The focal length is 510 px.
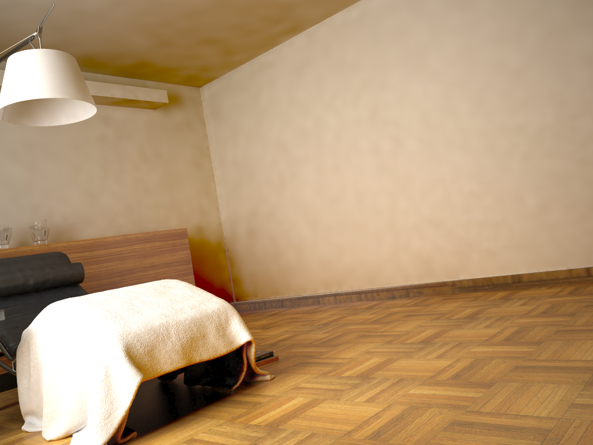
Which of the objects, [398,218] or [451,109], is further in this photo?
[398,218]

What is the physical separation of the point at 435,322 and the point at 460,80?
5.97 feet

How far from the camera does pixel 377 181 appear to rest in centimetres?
424

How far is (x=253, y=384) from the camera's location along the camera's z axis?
2327 mm

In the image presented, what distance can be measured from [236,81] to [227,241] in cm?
169

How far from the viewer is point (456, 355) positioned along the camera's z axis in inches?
85.4

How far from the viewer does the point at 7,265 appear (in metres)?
3.02

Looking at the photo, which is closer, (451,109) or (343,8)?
(451,109)

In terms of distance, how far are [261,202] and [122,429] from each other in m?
3.45

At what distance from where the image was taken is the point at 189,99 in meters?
5.50

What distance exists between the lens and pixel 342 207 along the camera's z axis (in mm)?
4496

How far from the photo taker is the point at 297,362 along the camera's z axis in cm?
258

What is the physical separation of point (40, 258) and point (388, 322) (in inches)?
85.1

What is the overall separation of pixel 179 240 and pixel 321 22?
2323 mm

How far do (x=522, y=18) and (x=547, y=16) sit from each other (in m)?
0.16

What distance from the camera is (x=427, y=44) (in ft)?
12.6

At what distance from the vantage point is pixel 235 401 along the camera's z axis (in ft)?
6.90

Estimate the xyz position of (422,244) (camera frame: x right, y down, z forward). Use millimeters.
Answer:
(978, 171, 4024)

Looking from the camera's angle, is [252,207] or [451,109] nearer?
[451,109]

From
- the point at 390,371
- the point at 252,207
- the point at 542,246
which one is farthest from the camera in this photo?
the point at 252,207

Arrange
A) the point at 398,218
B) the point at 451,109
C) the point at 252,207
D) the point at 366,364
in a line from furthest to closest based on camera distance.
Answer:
the point at 252,207
the point at 398,218
the point at 451,109
the point at 366,364

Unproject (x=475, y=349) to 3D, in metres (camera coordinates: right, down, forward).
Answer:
(0.75, 0.53, 2.21)

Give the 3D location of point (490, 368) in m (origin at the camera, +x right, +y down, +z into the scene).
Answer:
(0.70, 0.52, 1.91)
